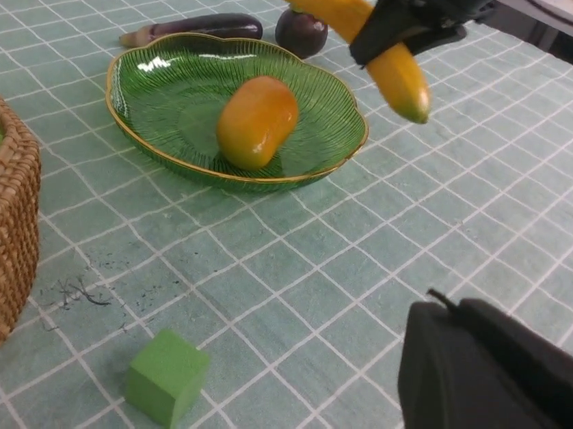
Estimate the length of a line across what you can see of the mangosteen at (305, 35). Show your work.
Physical size ≈ 6.3 cm
Endpoints: (278, 20), (323, 46)
Size in the image = √((323 − 278)² + (46 − 20)²) = 52 px
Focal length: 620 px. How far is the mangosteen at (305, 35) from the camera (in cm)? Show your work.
Distance from the camera = focal length × physical size ÷ size in the image = 620 × 6.3 ÷ 52 = 75.1 cm
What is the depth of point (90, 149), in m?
0.563
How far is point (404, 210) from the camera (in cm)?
57.0
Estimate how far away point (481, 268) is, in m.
0.523
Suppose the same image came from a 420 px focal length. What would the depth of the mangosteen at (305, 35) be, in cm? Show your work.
Distance from the camera = focal length × physical size ÷ size in the image = 420 × 6.3 ÷ 52 = 50.9 cm
